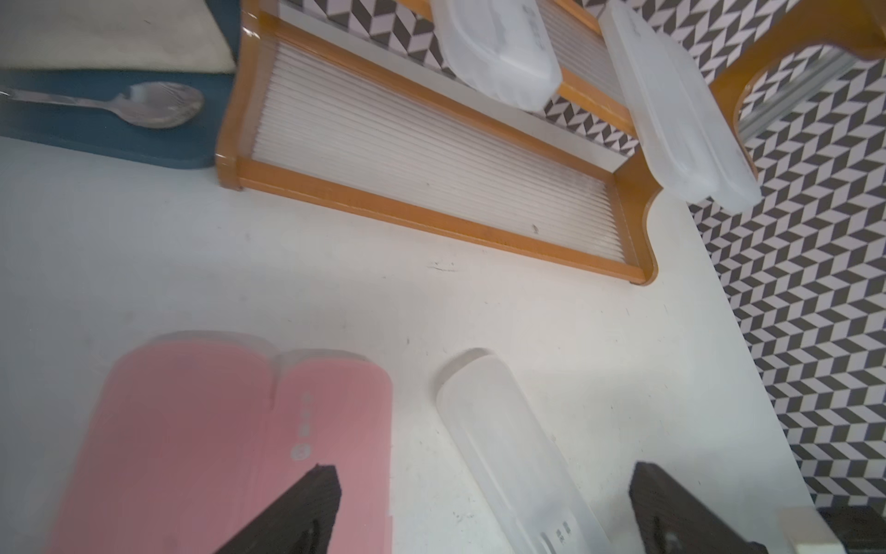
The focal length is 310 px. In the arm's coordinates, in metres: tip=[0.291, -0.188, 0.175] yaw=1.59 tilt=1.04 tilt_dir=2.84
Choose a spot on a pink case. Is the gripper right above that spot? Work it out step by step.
Pink case: at (201, 441)
Where the gripper would land: (364, 472)
Error right in the picture ≈ -0.097 m
Error up in the picture ≈ 0.016 m
Picture right, in the arm's axes = (cos(yaw), sin(yaw)) = (cos(1.59), sin(1.59)) = (-0.019, 1.000)
Picture up, in the arm's axes = (-sin(yaw), cos(yaw)) = (-1.000, -0.019)
Move = error right × picture right + error up × picture up = -0.097 × (-0.019, 1.000) + 0.016 × (-1.000, -0.019) = (-0.014, -0.097) m
Goal = tip + move = (0.291, -0.188) + (-0.014, -0.097) = (0.277, -0.285) m
Length of the move = √((-0.014)² + (-0.097)²) = 0.098 m
Lined up (within 0.02 m)? 0.098 ≥ 0.02, so no
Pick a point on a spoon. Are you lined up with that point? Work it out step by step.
Spoon: at (158, 105)
Where the gripper would land: (364, 472)
Error right in the picture ≈ -0.183 m
Error up in the picture ≈ 0.220 m
Picture right, in the arm's axes = (cos(yaw), sin(yaw)) = (cos(1.59), sin(1.59)) = (-0.019, 1.000)
Picture up, in the arm's axes = (-sin(yaw), cos(yaw)) = (-1.000, -0.019)
Move = error right × picture right + error up × picture up = -0.183 × (-0.019, 1.000) + 0.220 × (-1.000, -0.019) = (-0.217, -0.187) m
Goal = tip + move = (0.291, -0.188) + (-0.217, -0.187) = (0.074, -0.375) m
Length of the move = √((-0.217)² + (-0.187)²) = 0.286 m
Lined up (within 0.02 m)? 0.286 ≥ 0.02, so no
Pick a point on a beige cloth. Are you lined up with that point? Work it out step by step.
Beige cloth: at (155, 35)
Where the gripper would land: (364, 472)
Error right in the picture ≈ -0.205 m
Error up in the picture ≈ 0.280 m
Picture right, in the arm's axes = (cos(yaw), sin(yaw)) = (cos(1.59), sin(1.59)) = (-0.019, 1.000)
Picture up, in the arm's axes = (-sin(yaw), cos(yaw)) = (-1.000, -0.019)
Move = error right × picture right + error up × picture up = -0.205 × (-0.019, 1.000) + 0.280 × (-1.000, -0.019) = (-0.276, -0.210) m
Goal = tip + move = (0.291, -0.188) + (-0.276, -0.210) = (0.015, -0.398) m
Length of the move = √((-0.276)² + (-0.210)²) = 0.347 m
Lined up (within 0.02 m)? 0.347 ≥ 0.02, so no
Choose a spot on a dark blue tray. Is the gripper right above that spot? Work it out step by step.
Dark blue tray: at (109, 143)
Where the gripper would land: (364, 472)
Error right in the picture ≈ -0.200 m
Error up in the picture ≈ 0.187 m
Picture right, in the arm's axes = (cos(yaw), sin(yaw)) = (cos(1.59), sin(1.59)) = (-0.019, 1.000)
Picture up, in the arm's axes = (-sin(yaw), cos(yaw)) = (-1.000, -0.019)
Move = error right × picture right + error up × picture up = -0.200 × (-0.019, 1.000) + 0.187 × (-1.000, -0.019) = (-0.183, -0.204) m
Goal = tip + move = (0.291, -0.188) + (-0.183, -0.204) = (0.108, -0.392) m
Length of the move = √((-0.183)² + (-0.204)²) = 0.274 m
Lined up (within 0.02 m)? 0.274 ≥ 0.02, so no
